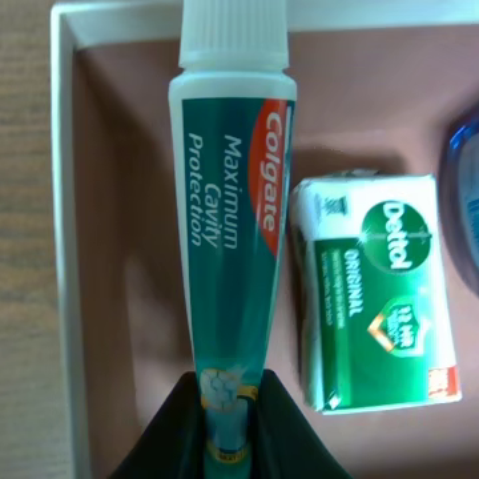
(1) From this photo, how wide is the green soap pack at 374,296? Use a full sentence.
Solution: The physical width of the green soap pack at 374,296 comes out to 5.3 cm.
